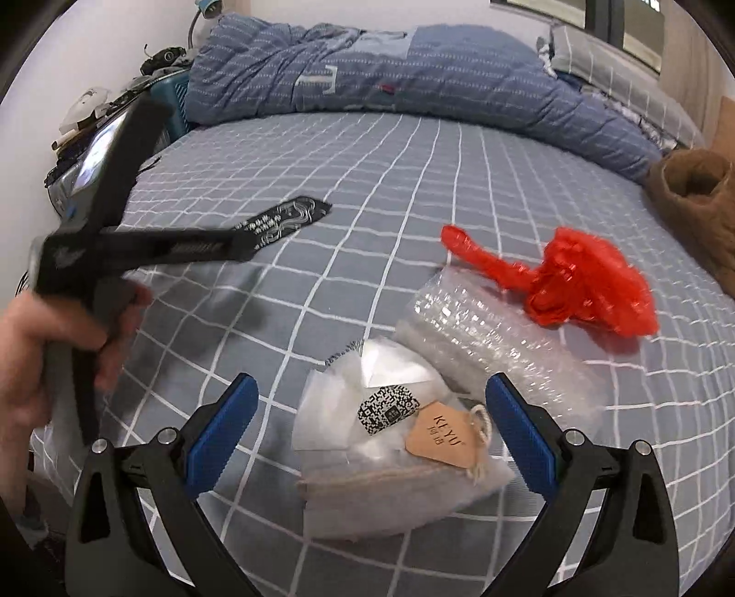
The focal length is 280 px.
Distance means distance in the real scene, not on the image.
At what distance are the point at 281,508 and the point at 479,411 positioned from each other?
0.401 feet

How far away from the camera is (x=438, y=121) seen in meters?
0.609

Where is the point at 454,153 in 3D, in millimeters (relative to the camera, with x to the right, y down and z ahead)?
(147, -266, 453)

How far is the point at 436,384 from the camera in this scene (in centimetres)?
14.2

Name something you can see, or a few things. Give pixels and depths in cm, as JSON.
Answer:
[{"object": "rumpled blue striped quilt", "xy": [413, 73], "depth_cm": 52.4}]

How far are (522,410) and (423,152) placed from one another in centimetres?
47.4

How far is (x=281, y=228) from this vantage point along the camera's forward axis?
27.5cm

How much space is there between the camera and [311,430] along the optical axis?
0.409ft

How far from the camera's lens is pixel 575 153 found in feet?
1.777

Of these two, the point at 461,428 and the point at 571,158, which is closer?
the point at 461,428

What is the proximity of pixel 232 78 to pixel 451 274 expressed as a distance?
2.877ft

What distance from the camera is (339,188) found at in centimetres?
34.1

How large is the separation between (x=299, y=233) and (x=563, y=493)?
0.928 ft

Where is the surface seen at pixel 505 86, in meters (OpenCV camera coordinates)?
(0.319, -0.518, 0.485)

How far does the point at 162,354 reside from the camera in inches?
6.88

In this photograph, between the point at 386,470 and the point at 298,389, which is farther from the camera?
the point at 298,389

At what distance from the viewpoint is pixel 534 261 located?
0.816 ft

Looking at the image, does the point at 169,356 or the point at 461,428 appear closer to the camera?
the point at 461,428
